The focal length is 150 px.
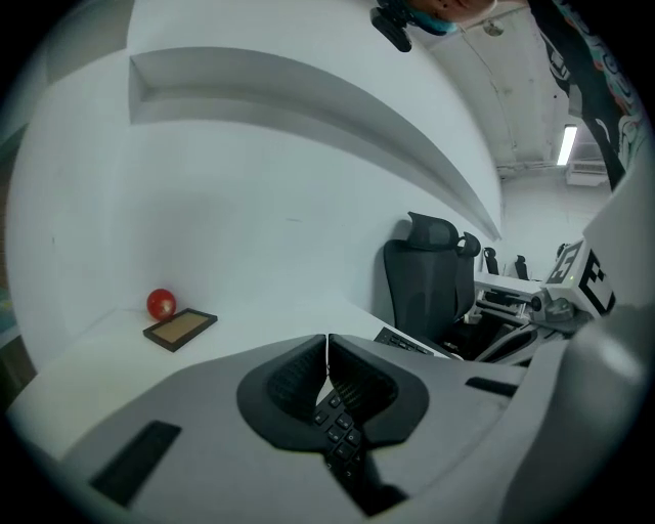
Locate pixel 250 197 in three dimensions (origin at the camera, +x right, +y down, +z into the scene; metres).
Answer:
(-0.232, -0.187, 0.412)

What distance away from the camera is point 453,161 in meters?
0.697

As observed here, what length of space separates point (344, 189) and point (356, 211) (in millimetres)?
97

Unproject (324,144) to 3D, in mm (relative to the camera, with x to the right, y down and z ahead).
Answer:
(-13, -424, 492)

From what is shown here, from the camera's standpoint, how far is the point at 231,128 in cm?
34.6

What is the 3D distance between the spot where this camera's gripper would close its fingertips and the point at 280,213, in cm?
43.3

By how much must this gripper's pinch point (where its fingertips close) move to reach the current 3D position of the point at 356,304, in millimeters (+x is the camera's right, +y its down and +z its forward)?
(115, 141, 545)

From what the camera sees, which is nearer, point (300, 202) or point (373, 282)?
point (300, 202)

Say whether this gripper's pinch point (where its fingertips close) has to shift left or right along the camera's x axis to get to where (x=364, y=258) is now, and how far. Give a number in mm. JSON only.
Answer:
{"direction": "right", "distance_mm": 145}

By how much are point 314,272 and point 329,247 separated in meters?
0.105

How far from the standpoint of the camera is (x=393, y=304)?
63.0 cm

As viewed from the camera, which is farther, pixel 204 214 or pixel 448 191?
pixel 448 191

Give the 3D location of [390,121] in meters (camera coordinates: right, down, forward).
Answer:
(0.253, -0.569, 0.482)

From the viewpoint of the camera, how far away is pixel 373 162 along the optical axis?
0.601 metres

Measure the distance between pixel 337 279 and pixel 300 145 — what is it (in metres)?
0.503

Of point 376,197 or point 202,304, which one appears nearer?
point 202,304

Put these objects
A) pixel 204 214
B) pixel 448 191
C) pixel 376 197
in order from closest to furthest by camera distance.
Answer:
pixel 204 214 → pixel 376 197 → pixel 448 191

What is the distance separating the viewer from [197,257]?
0.363 meters

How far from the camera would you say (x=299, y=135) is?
445 mm

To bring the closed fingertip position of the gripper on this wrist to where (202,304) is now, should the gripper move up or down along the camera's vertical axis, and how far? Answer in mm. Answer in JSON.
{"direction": "down", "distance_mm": 80}

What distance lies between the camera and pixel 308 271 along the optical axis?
1.737ft

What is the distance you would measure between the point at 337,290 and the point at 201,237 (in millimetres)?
491

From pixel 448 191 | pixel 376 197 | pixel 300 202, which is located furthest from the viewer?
pixel 448 191

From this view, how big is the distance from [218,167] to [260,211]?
0.611 feet

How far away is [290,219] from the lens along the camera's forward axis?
0.477m

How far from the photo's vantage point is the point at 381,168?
62.6 cm

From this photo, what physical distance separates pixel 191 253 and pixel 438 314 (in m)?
1.126
